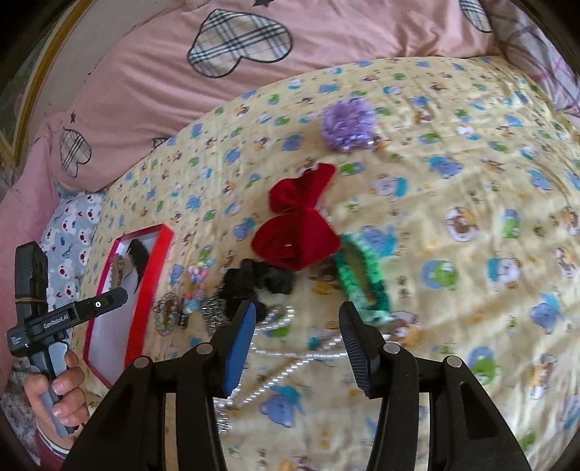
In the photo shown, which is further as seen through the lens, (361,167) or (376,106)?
(376,106)

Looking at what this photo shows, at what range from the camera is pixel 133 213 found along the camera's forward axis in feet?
1.397

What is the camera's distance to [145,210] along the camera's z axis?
40.9cm

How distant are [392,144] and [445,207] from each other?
100 mm

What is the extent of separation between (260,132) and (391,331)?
1.115 feet

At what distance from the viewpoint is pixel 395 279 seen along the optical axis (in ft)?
0.495

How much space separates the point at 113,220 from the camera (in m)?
0.464

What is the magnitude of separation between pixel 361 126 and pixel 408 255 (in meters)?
0.154

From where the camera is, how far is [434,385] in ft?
0.197

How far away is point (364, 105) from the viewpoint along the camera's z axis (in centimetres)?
21.6

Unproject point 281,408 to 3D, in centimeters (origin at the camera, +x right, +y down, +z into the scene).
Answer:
(-0.9, 11.4, 12.9)

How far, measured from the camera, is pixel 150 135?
0.432 meters

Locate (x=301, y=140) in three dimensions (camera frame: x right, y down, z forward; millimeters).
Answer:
(10, -149, 283)

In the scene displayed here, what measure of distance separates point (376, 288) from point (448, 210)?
0.304ft

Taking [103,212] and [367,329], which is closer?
[367,329]

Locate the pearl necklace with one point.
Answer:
[309,356]

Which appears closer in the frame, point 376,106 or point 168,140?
point 376,106

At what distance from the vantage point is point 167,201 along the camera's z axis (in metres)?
0.385
